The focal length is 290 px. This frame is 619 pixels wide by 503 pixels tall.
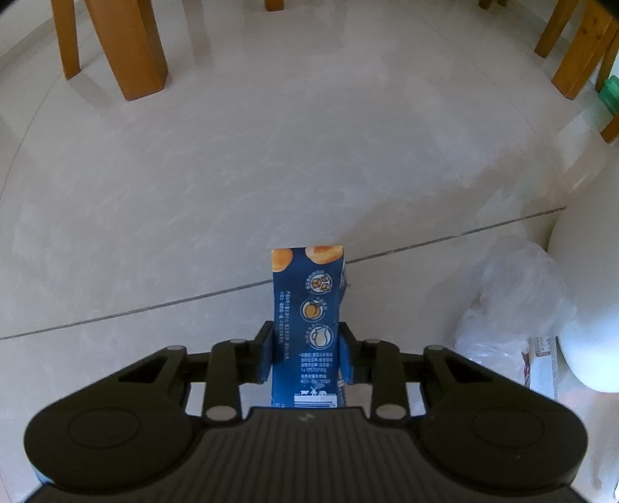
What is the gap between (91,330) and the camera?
175mm

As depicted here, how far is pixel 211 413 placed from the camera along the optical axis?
0.061m

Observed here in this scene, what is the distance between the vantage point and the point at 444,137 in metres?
0.271

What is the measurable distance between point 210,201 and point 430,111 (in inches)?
10.29

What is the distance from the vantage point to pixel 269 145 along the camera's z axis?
24.1 centimetres

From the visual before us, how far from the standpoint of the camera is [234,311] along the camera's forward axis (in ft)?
0.647

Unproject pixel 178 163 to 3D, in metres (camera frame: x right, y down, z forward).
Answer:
(-0.125, -0.095, 0.227)

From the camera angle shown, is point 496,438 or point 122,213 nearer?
point 496,438

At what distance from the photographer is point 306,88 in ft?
0.883

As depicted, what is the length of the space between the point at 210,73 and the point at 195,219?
200 millimetres

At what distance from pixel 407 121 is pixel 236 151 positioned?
181 millimetres

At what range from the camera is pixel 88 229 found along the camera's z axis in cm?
19.8

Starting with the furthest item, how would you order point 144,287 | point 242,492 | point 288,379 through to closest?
point 144,287
point 288,379
point 242,492

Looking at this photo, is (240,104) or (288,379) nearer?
(288,379)

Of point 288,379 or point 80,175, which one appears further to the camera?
point 80,175

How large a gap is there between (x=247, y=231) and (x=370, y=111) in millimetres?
184

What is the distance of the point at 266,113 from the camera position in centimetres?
25.2

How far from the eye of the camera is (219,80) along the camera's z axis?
0.263m

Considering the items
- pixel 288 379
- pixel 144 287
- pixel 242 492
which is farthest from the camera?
pixel 144 287

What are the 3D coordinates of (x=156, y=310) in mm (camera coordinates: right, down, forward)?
(-120, 31, 191)

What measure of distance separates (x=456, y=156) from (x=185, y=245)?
278 millimetres

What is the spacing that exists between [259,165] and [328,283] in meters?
0.147

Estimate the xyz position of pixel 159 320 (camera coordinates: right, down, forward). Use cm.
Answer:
(-11.6, 3.8, 18.8)
